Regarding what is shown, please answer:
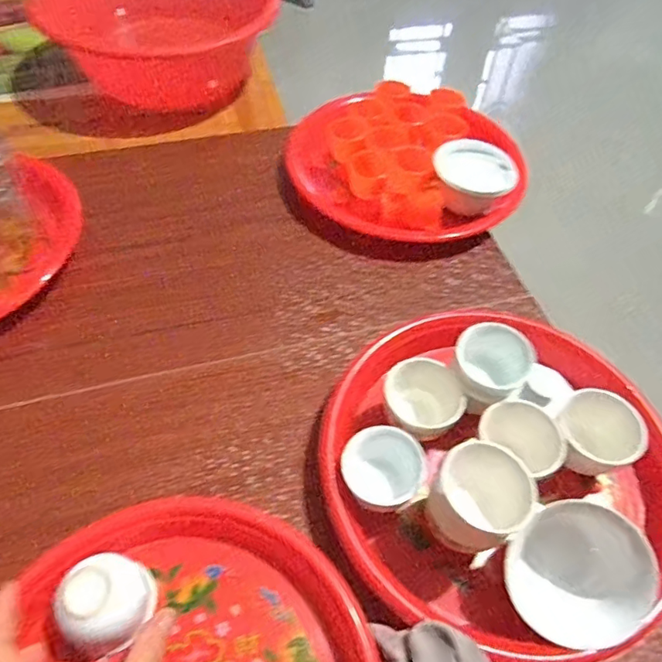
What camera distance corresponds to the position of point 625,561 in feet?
1.081

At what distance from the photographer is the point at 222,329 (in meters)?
0.482

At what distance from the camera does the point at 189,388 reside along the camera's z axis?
17.31 inches

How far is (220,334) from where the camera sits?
48.0cm

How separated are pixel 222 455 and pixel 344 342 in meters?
0.142

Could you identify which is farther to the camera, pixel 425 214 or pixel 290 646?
pixel 425 214

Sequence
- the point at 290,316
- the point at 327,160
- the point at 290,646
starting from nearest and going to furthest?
the point at 290,646
the point at 290,316
the point at 327,160

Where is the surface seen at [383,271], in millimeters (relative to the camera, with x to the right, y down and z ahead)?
(50, -57, 502)

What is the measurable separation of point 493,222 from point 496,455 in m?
0.263

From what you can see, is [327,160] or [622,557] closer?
[622,557]

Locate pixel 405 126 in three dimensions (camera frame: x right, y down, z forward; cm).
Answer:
(7.8, -21.5, 54.9)

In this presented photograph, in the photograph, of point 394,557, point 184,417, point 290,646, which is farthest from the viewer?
point 184,417

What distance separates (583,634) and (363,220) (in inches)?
14.75

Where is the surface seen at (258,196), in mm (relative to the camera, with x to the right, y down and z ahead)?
(-77, -143, 554)

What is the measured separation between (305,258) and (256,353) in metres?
0.114

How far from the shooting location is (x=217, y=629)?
0.323 meters

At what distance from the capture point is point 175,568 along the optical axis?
346 millimetres

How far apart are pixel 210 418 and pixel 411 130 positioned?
0.355 meters

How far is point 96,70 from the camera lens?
2.336ft

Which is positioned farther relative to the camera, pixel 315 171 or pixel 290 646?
pixel 315 171

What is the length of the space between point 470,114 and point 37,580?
569mm

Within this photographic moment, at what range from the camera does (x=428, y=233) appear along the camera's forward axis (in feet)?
1.692

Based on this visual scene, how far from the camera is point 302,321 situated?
475 millimetres
